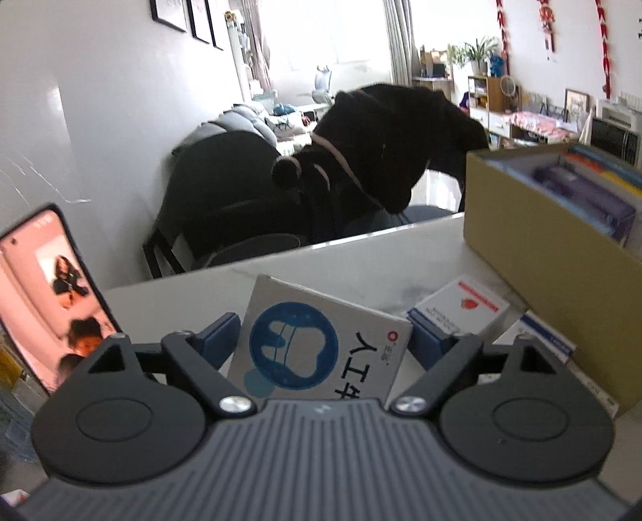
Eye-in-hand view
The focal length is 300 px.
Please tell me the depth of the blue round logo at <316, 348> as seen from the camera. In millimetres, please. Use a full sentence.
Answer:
The blue round logo at <316, 348> has a depth from the camera of 117 mm.
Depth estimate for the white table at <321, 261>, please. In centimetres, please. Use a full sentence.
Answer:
The distance between the lens and the white table at <321, 261> is 37.5 cm.
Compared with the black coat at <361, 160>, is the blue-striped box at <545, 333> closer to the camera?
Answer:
Yep
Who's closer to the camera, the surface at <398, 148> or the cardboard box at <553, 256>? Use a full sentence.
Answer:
Of the cardboard box at <553, 256> and the surface at <398, 148>, the one nearer the lens is the cardboard box at <553, 256>.
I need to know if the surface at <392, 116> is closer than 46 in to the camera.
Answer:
Yep
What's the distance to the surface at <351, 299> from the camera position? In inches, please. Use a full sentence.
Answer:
Looking through the camera, the surface at <351, 299> is about 12.2 in away.
